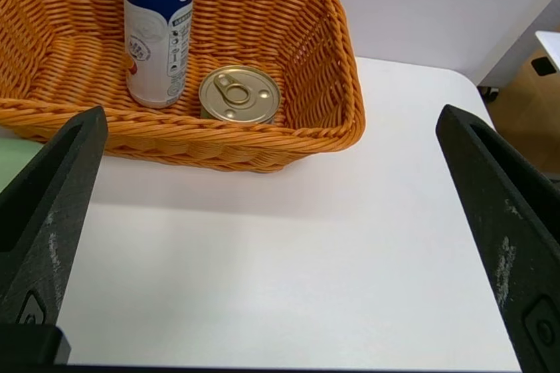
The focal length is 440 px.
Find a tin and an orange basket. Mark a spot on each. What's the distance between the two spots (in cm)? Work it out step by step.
Tin: pixel (239, 91), depth: about 36.3 cm
Orange basket: pixel (25, 59), depth: about 37.2 cm
Difference in the image plane: about 18.6 cm
Depth difference = 37.2 - 36.3 = 0.9 cm
Straight-line distance = sqrt(difference in the image plane^2 + depth difference^2) = sqrt(18.6^2 + 0.9^2) = 18.6 cm
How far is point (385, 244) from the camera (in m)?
0.356
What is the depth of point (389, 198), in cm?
38.6
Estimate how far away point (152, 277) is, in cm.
30.9
